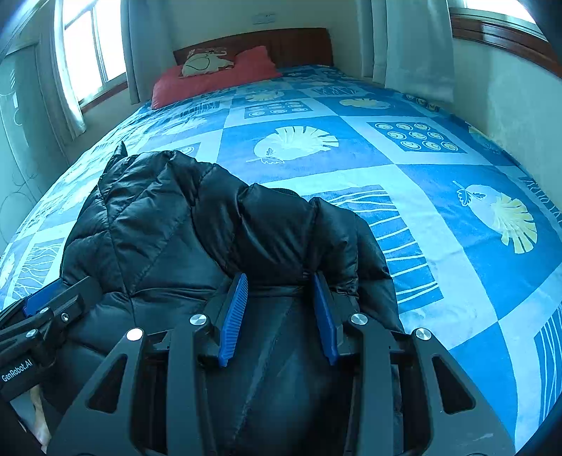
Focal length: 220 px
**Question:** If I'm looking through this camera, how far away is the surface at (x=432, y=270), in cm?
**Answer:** Approximately 14.8 centimetres.

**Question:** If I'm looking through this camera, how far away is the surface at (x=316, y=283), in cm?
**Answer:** Approximately 10.5 centimetres.

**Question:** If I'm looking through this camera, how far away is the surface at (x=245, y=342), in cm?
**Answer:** Approximately 10.1 centimetres.

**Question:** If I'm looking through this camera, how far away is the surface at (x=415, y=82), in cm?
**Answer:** Approximately 39.2 centimetres.

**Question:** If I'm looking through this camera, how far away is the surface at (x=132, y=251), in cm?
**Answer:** Approximately 10.7 centimetres.

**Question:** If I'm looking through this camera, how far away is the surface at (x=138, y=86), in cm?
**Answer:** Approximately 116.2 centimetres.

